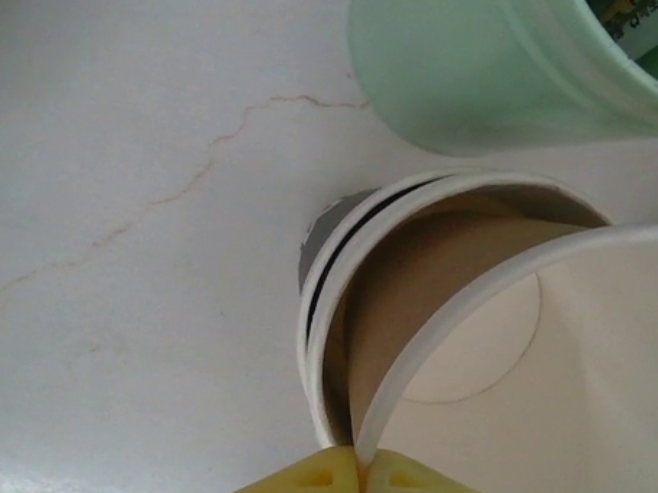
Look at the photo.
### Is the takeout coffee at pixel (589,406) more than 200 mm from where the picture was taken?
Nope.

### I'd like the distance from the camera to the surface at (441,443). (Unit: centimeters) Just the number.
15

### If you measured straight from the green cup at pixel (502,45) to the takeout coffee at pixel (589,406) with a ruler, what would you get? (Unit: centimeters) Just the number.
9

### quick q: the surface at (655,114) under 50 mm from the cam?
Nope.

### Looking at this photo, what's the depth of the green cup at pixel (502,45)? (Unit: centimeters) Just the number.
12

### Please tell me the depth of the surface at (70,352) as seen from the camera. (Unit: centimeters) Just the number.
24

